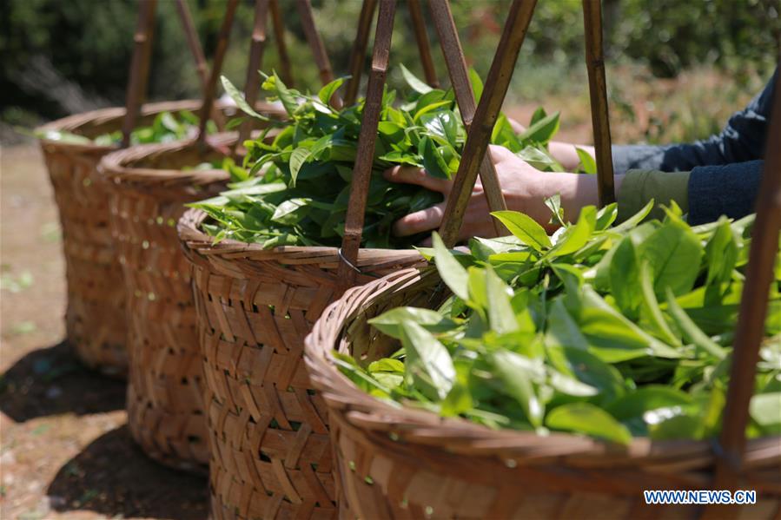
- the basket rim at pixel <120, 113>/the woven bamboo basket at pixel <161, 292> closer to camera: The woven bamboo basket
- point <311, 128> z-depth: 118 cm
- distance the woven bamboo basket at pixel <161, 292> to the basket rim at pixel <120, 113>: 58 cm
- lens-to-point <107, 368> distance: 168 cm
